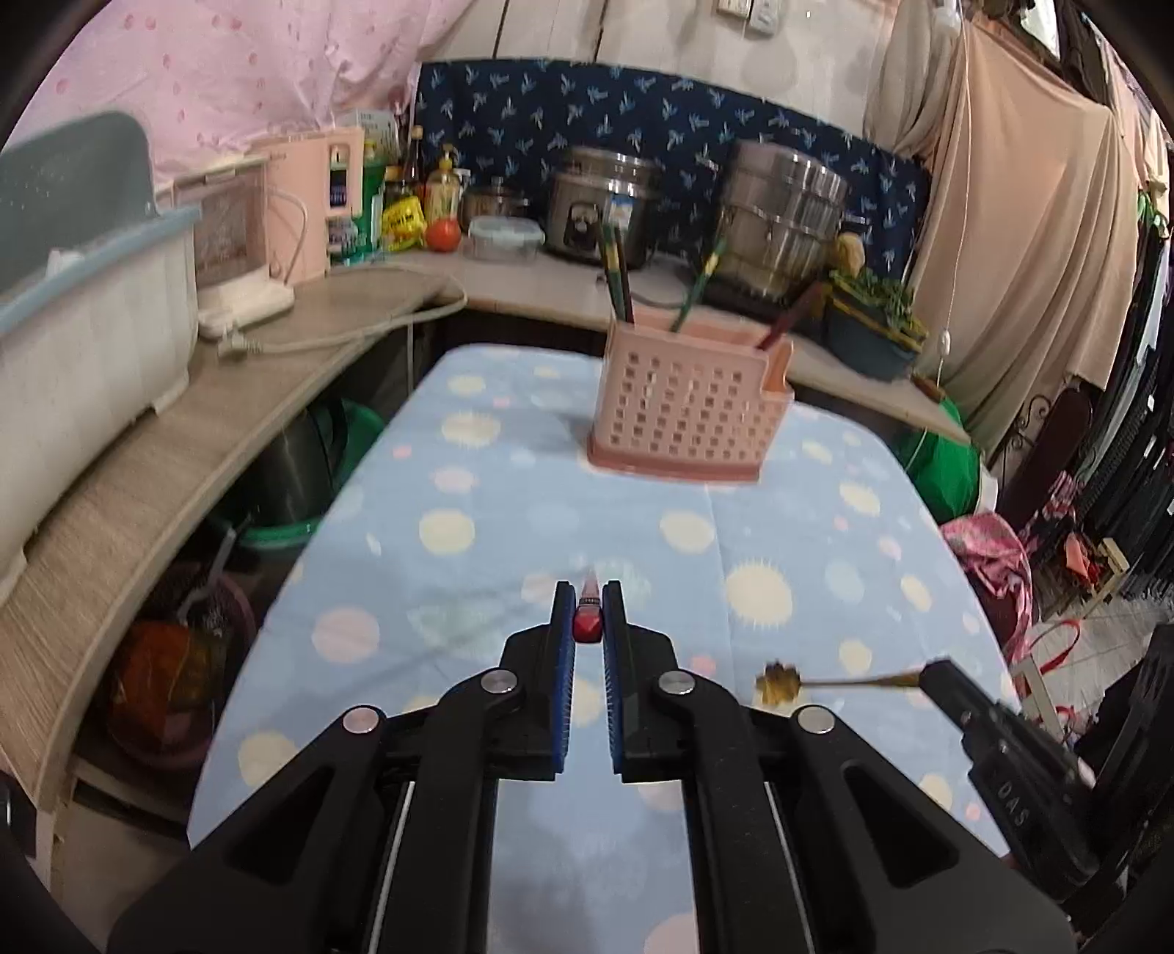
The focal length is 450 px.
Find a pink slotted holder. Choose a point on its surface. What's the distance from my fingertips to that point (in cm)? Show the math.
Where the fingertips would meet: pixel (587, 593), depth ≈ 13.1 cm
Pink slotted holder: pixel (690, 405), depth ≈ 39.6 cm
Ahead = object depth - fingertip depth = 39.6 - 13.1 = 26.5 cm
Right of the fingertips ≈ 9.2 cm
Down from the fingertips ≈ -9.8 cm
Straight-line distance = √(ahead² + right² + down²) = √(26.5² + 9.2² + (-9.8)²) = 29.7 cm
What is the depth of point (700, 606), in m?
0.329
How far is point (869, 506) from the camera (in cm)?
46.7
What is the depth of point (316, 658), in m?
0.239
